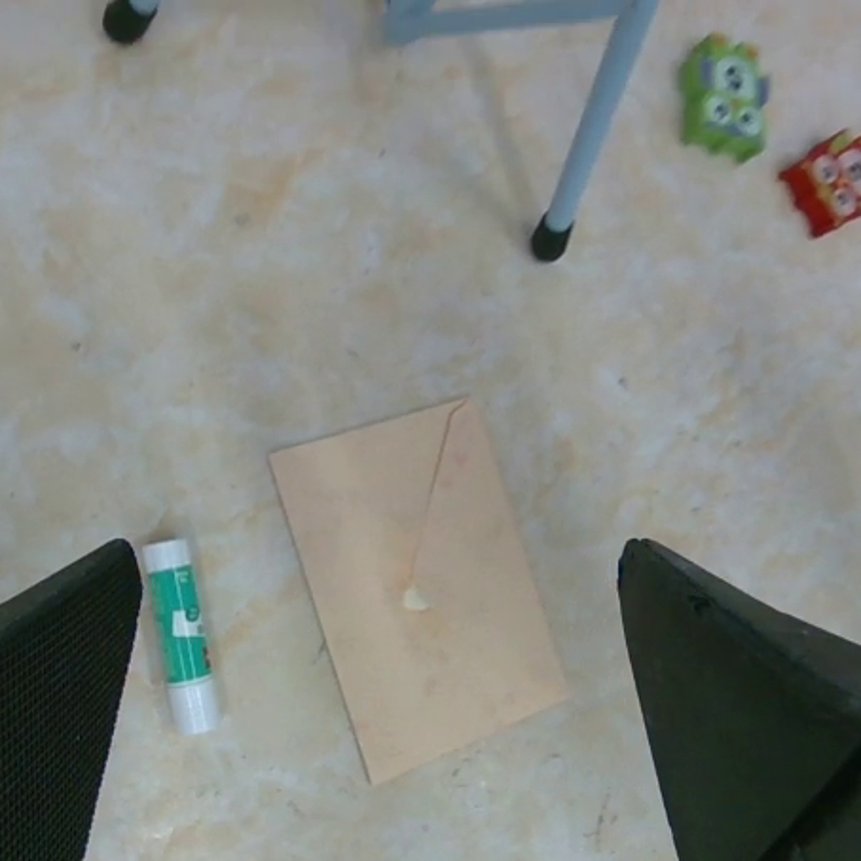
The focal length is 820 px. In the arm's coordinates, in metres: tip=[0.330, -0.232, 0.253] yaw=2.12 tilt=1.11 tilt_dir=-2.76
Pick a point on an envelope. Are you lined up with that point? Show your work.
Envelope: pixel (393, 497)
Going straight down, the gripper lands at: (214, 602)
Gap right in the picture ≈ 0.084 m
Gap up in the picture ≈ 0.052 m
Picture right, in the arm's axes = (cos(yaw), sin(yaw)) = (cos(2.12), sin(2.12)) = (-0.522, 0.853)
Picture up, in the arm's axes = (-sin(yaw), cos(yaw)) = (-0.853, -0.522)
Move = gap right × picture right + gap up × picture up = 0.084 × (-0.522, 0.853) + 0.052 × (-0.853, -0.522) = (-0.088, 0.045) m
Goal = tip + move = (0.330, -0.232) + (-0.088, 0.045) = (0.242, -0.187) m
Length of the move = √((-0.088)² + 0.045²) = 0.099 m
Lined up (within 0.02 m)? 0.099 ≥ 0.02, so no
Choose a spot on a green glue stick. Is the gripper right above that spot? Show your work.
Green glue stick: pixel (192, 693)
Going straight down, the gripper lands at: (214, 602)
Gap right in the picture ≈ -0.010 m
Gap up in the picture ≈ -0.039 m
Picture right, in the arm's axes = (cos(yaw), sin(yaw)) = (cos(2.12), sin(2.12)) = (-0.522, 0.853)
Picture up, in the arm's axes = (-sin(yaw), cos(yaw)) = (-0.853, -0.522)
Move = gap right × picture right + gap up × picture up = -0.010 × (-0.522, 0.853) + (-0.039) × (-0.853, -0.522) = (0.038, 0.012) m
Goal = tip + move = (0.330, -0.232) + (0.038, 0.012) = (0.368, -0.220) m
Length of the move = √(0.038² + 0.012²) = 0.040 m
Lined up (within 0.02 m)? 0.040 ≥ 0.02, so no
